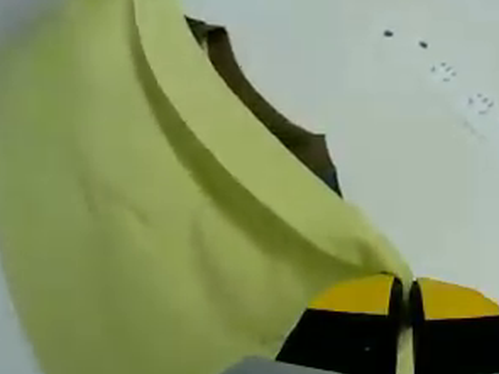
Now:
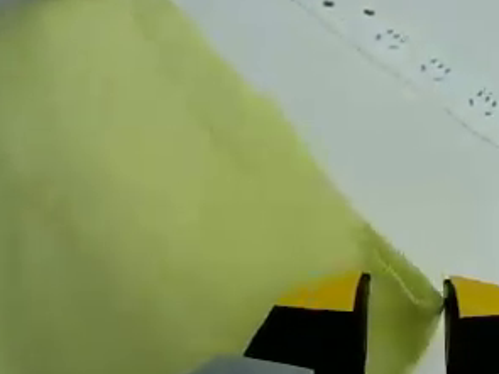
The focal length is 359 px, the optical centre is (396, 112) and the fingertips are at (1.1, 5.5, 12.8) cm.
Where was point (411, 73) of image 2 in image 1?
[459, 106]
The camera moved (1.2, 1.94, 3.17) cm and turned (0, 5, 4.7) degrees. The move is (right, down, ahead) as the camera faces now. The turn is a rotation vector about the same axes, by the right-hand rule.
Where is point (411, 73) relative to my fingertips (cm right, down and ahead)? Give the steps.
Match in image 1: (459, 106)
Lens distortion: small
With the camera's turn undone = (459, 106) rotated by (0, -5, -4.7) degrees = (426, 102)
Parallax in y = 102 - 73 = 29 px
Pixels from centre = 102 - 112 = -10 px
Depth = (focal length * move down - pixels from centre * move ahead) / parallax = (359 * 1.94 - (-10) * 3.17) / 29 = (696.46 - (-31.7)) / 29 = 728.16 / 29 = 25.1 cm
Right of the camera = (x - centre x) * depth / focal length = (411 - 396) * 25.1 / 359 = 1.0 cm
Down from the camera = (y - centre y) * depth / focal length = (73 - 112) * 25.1 / 359 = -2.7 cm
From the fingertips = (right, down, depth) - fingertips = (1.0, -2.7, 25.1) - (1.1, 5.5, 12.8) = (-0.1, -8.2, 12.3) cm
Would the fingertips close on that exact spot? no
